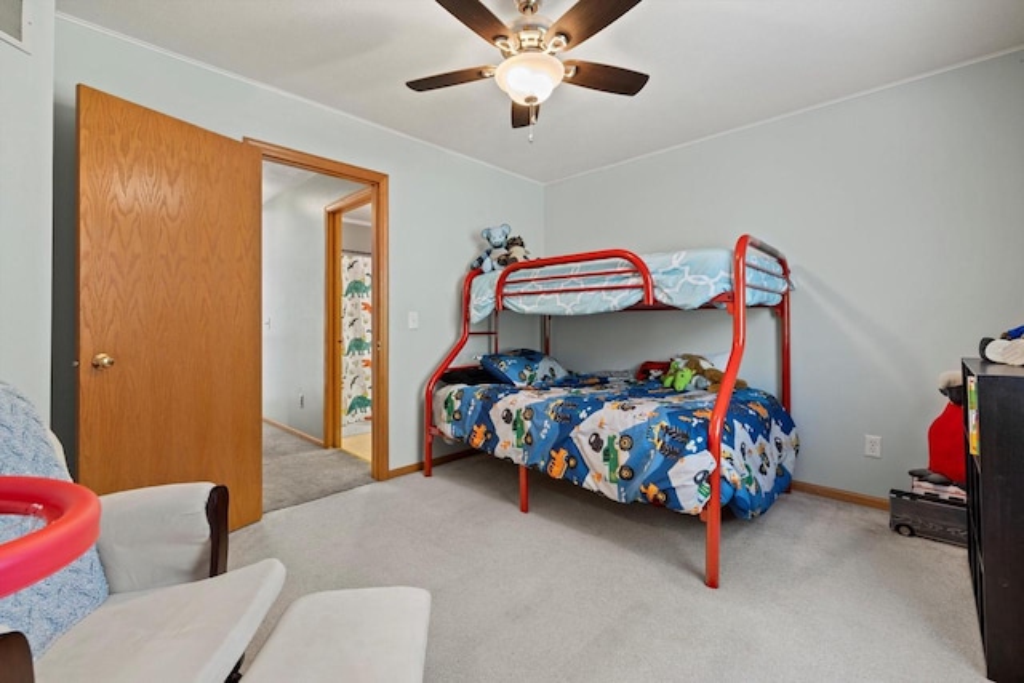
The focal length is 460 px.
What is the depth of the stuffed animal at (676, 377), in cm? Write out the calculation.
Edges: (686, 359), (672, 389)
Real size ≈ 21.0 cm
Size in pixels = √((686 - 672)² + (389 - 359)²) = 33 px
Depth = focal length × real size / size in pixels = 460 × 21.0 / 33 = 292.7 cm
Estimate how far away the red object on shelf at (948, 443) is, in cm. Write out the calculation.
Edges: (950, 401), (952, 481)
Real size ≈ 38.6 cm
Size in pixels = √((952 - 950)² + (481 - 401)²) = 80 px
Depth = focal length × real size / size in pixels = 460 × 38.6 / 80 = 221.9 cm
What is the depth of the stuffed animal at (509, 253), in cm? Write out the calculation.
Edges: (494, 258), (526, 248)
Real size ≈ 25.6 cm
Size in pixels = √((526 - 494)² + (258 - 248)²) = 34 px
Depth = focal length × real size / size in pixels = 460 × 25.6 / 34 = 346.4 cm
